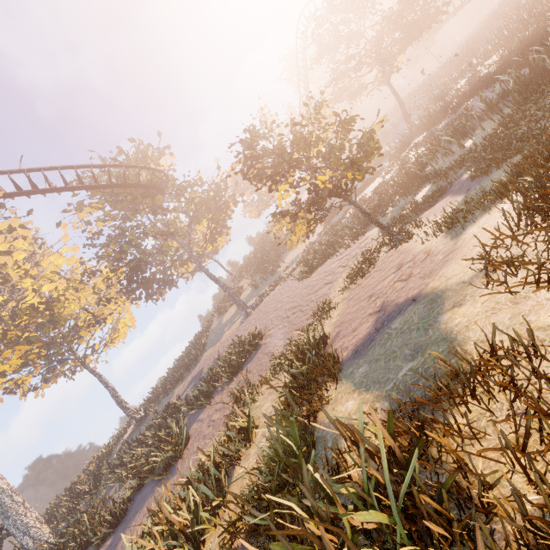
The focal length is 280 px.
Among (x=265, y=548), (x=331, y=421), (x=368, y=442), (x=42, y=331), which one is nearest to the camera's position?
(x=368, y=442)

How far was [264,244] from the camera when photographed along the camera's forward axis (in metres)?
45.5

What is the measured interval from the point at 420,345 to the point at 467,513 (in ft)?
8.72

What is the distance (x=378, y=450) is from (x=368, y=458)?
41 centimetres

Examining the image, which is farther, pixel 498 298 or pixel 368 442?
pixel 498 298

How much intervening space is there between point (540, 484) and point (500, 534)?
656mm

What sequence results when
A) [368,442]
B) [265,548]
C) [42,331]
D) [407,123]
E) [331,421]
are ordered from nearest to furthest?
[368,442]
[331,421]
[265,548]
[42,331]
[407,123]

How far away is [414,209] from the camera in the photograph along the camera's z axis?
483 inches

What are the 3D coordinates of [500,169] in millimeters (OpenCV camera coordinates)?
(5902, -2754, 7195)

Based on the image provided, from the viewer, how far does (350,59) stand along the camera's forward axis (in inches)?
929

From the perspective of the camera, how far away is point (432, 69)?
6075 centimetres

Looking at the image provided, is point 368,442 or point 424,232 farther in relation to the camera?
point 424,232

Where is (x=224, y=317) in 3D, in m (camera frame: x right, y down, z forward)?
(-6.36, 5.38, 34.78)

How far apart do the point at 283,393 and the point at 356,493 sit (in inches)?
183

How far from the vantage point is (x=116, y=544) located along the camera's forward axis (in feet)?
31.4

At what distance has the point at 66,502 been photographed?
22.4 m

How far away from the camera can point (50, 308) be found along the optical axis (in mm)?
21891

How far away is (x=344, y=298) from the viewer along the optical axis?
1170cm

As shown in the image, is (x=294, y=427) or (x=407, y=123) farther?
(x=407, y=123)

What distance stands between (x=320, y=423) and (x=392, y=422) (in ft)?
9.44

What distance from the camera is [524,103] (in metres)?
10.4

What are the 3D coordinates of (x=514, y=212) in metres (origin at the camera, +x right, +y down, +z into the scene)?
(4.70, -1.22, 5.40)

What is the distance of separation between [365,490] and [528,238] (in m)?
4.52
